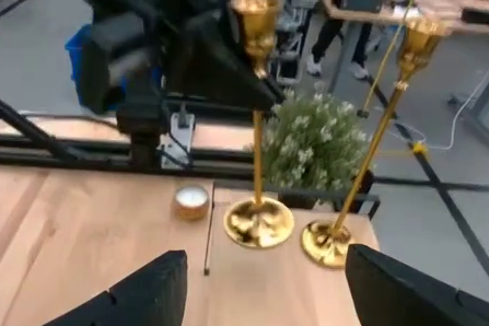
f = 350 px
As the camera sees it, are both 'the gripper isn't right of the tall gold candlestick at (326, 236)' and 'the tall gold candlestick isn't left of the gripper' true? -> Yes.
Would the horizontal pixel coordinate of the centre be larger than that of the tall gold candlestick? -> No.
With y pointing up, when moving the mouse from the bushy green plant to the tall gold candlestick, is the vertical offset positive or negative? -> Negative.
